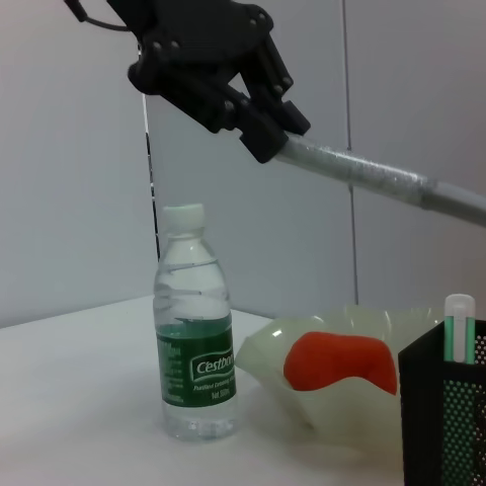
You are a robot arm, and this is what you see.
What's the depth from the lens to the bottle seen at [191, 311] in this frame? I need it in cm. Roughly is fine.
Approx. 45cm.

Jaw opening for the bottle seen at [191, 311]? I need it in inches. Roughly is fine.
Approx. 2in.

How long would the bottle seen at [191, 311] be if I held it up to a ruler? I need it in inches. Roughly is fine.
Approx. 7in.

